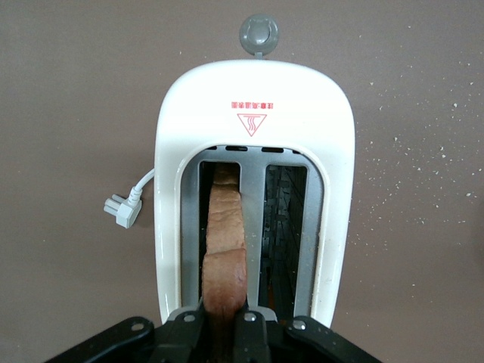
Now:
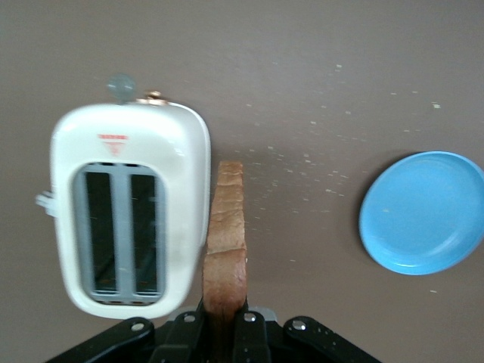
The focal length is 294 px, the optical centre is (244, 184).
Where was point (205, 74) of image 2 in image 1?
[316, 45]
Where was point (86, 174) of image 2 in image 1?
[202, 165]
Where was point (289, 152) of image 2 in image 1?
[419, 144]
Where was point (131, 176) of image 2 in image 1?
[270, 168]
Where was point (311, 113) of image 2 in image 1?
[453, 93]
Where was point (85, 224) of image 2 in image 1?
[196, 238]
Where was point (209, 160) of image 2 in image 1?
hidden
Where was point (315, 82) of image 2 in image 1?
[462, 51]
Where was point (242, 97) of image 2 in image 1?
[362, 73]
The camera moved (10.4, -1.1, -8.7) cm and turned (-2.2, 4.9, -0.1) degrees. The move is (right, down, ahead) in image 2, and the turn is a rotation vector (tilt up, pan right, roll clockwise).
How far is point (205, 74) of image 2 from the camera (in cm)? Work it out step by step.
Match in image 1: (316, 45)
Lens distortion: small
With the camera's turn undone = (316, 45) rotated by (2.2, -4.9, 0.1) degrees = (291, 34)
Parallax in x = 291 - 205 = 86 px
Pixels from centre = 291 - 244 = 47 px
Depth = (focal length * move right - pixels from centre * move ahead) / parallax = (294 * 10.4 - 47 * (-8.7)) / 86 = (3057.6 - (-408.9)) / 86 = 3466.5 / 86 = 40.3 cm
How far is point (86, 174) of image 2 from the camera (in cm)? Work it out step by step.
Match in image 1: (202, 165)
Lens distortion: small
With the camera's turn undone = (202, 165) rotated by (2.2, -4.9, 0.1) degrees = (176, 153)
Parallax in x = 176 - 86 = 90 px
Pixels from centre = 176 - 244 = -68 px
Depth = (focal length * move right - pixels from centre * move ahead) / parallax = (294 * 10.4 - (-68) * (-8.7)) / 90 = (3057.6 - 591.6) / 90 = 2466 / 90 = 27.4 cm
